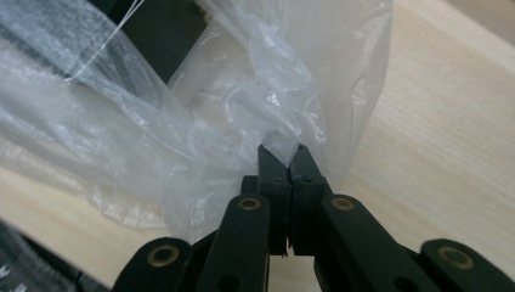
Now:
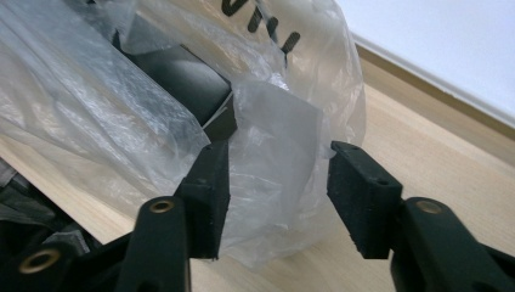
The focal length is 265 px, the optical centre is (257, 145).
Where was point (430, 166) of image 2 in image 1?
[476, 97]
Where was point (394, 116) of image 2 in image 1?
[431, 21]
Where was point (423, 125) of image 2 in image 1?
[473, 36]
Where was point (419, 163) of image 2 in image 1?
[461, 94]
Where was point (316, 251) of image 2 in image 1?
hidden
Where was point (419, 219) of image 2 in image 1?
on the gripper
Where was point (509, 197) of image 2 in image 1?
out of view
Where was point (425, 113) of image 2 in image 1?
[479, 16]
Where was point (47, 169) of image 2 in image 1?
out of view
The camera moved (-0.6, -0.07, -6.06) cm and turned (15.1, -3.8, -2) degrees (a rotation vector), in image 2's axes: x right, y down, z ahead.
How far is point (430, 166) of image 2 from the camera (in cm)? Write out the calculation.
Match in image 1: (476, 97)
Lens distortion: small
Without the rotation = (476, 97) rotated by (-15.1, 3.8, 2) degrees = (505, 175)
Disparity in x = 505 - 430 = 75 px
Pixels from centre = 505 - 257 = 248 px
Depth = (focal length * move right - pixels from centre * move ahead) / disparity = (265 * (-0.6) - 248 * (-6.06)) / 75 = (-159 - (-1502.88)) / 75 = 1343.88 / 75 = 17.9 cm
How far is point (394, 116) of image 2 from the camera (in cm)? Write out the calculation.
Match in image 1: (431, 21)
Lens distortion: small
Without the rotation = (431, 21) rotated by (-15.1, 3.8, 2) degrees = (445, 101)
Disparity in x = 445 - 394 = 51 px
Pixels from centre = 445 - 257 = 188 px
Depth = (focal length * move right - pixels from centre * move ahead) / disparity = (265 * (-0.6) - 188 * (-6.06)) / 51 = (-159 - (-1139.28)) / 51 = 980.28 / 51 = 19.2 cm
